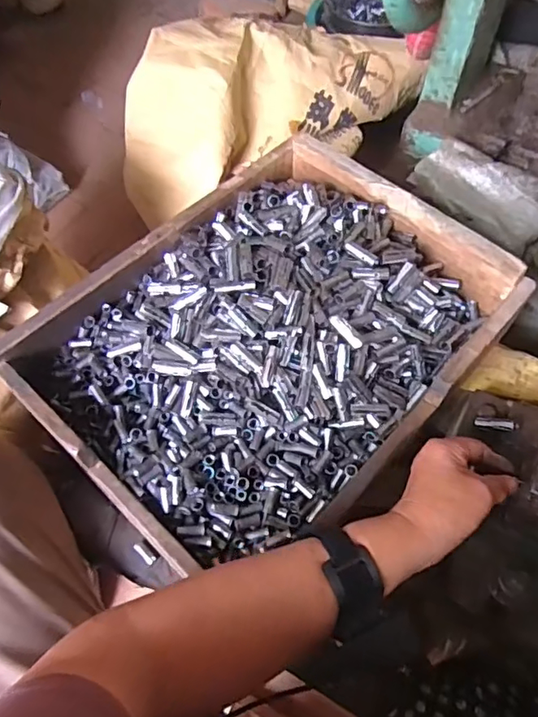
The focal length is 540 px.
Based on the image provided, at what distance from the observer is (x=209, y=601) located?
1.117 feet

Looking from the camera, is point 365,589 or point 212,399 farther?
point 212,399

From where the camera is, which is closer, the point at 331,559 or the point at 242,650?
the point at 242,650

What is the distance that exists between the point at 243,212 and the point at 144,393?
229mm

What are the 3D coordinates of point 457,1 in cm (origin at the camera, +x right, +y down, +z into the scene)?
(22.1, -42.1, 63.1)

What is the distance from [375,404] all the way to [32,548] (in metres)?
0.342

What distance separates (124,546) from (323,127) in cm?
72.0

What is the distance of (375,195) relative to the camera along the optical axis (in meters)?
0.606

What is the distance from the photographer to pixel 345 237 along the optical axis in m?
0.580

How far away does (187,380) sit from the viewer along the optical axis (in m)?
0.554

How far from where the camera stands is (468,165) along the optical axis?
689 millimetres

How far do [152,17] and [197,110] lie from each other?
37.89 inches

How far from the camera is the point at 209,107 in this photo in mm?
825

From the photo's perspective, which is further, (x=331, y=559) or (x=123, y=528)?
(x=123, y=528)

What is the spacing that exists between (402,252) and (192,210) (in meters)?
0.241

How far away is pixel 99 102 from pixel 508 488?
1375mm

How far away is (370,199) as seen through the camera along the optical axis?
23.97 inches

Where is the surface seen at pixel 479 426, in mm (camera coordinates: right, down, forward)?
(208, 67, 535)

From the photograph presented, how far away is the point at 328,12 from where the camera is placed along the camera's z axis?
1162mm

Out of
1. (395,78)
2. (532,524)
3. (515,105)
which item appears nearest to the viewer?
(532,524)

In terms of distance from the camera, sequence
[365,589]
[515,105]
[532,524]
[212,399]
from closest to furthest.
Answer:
[365,589] < [532,524] < [212,399] < [515,105]

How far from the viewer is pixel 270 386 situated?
1.813ft

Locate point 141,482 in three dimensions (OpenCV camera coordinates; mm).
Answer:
(-120, 116, 501)
